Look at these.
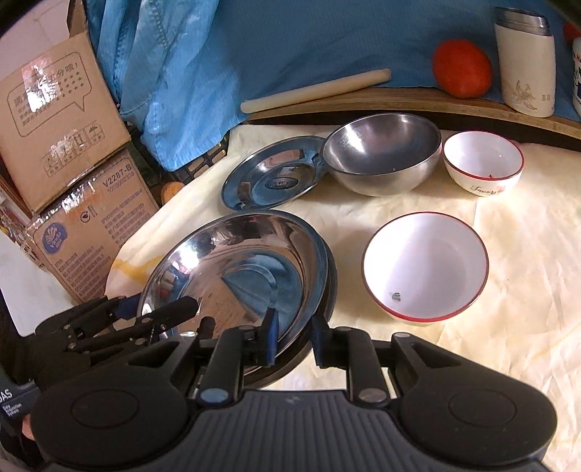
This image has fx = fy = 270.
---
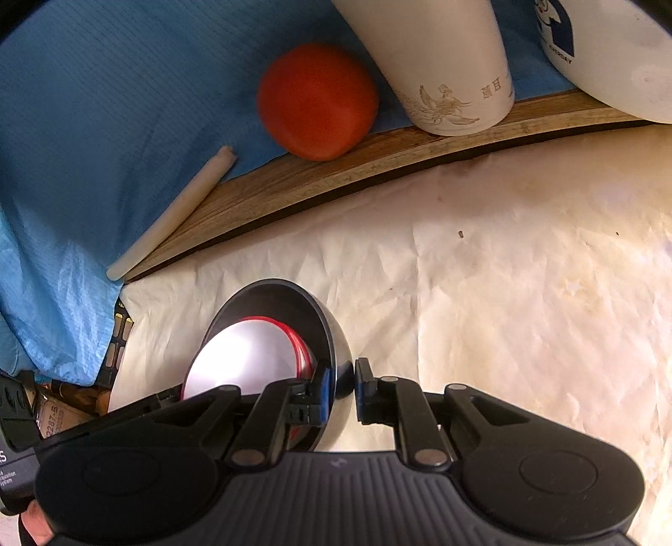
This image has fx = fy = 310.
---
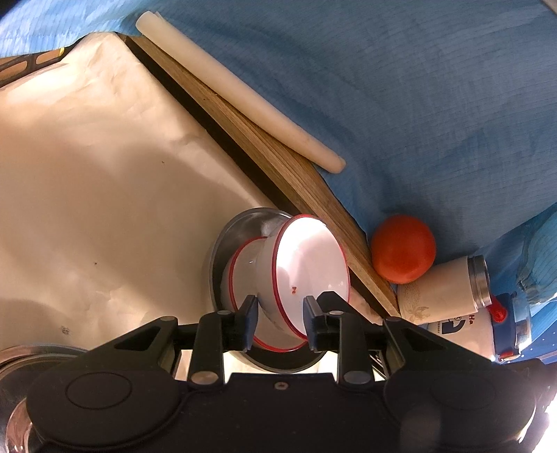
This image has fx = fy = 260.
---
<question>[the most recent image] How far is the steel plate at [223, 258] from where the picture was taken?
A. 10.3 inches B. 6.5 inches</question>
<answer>B.</answer>
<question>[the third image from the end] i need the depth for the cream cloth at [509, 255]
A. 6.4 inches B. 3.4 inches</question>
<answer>A.</answer>
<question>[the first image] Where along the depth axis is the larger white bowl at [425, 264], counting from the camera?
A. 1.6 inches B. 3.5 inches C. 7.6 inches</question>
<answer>C.</answer>
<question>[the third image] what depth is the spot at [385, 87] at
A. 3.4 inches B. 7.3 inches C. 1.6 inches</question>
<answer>B.</answer>
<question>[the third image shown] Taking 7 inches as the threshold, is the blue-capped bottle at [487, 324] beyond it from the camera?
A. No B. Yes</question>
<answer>B.</answer>
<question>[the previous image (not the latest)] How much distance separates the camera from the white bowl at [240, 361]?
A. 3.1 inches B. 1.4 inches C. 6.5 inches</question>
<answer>C.</answer>
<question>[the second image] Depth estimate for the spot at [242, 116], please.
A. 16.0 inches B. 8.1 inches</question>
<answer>B.</answer>
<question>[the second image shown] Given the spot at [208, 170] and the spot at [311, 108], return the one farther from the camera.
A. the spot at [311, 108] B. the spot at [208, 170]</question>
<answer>B.</answer>
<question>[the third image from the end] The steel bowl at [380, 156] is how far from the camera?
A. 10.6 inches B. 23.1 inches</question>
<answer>A.</answer>
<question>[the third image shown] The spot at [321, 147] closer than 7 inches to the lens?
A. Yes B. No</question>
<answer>B.</answer>
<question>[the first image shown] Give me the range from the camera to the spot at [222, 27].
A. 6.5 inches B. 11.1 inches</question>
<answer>B.</answer>
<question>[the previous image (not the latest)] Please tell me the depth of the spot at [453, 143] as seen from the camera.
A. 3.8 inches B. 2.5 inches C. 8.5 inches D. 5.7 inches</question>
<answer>D.</answer>
